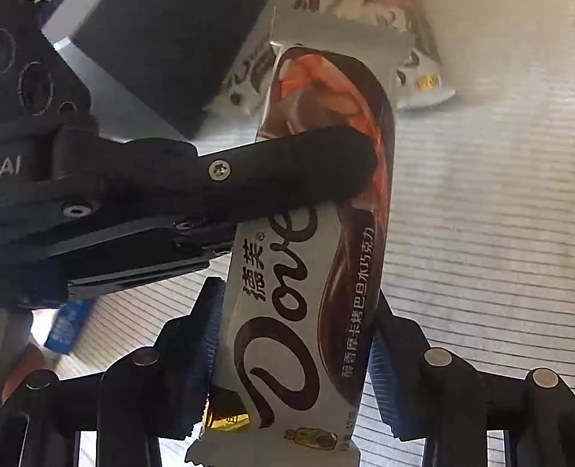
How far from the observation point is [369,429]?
0.462ft

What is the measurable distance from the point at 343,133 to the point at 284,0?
0.26 m

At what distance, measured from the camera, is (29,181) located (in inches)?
2.41

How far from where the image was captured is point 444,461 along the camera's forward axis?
52 mm

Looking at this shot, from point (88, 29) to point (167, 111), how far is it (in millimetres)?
81

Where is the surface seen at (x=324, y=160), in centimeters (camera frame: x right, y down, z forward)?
(0.9, -1.8, 8.9)

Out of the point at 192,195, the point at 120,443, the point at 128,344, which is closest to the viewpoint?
the point at 120,443

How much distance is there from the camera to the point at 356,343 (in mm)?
96

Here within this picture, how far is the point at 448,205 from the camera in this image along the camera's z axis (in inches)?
6.24

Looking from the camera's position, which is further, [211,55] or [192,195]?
[211,55]

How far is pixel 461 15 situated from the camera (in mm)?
186

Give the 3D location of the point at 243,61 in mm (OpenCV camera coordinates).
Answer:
(-34, -129, 258)

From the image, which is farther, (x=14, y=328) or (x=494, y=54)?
(x=494, y=54)

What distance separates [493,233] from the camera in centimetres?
14.4

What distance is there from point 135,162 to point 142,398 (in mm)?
50

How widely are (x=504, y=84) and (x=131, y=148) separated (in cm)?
18.2

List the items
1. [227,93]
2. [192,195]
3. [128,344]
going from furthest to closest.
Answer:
[227,93] → [128,344] → [192,195]

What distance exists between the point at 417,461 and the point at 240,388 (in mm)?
91

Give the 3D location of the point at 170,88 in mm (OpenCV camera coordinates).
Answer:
(-80, -96, 230)

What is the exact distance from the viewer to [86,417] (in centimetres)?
6.8

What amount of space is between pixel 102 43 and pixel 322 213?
17.7 centimetres

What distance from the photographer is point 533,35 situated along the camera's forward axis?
0.16m

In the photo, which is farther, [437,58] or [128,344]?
[128,344]
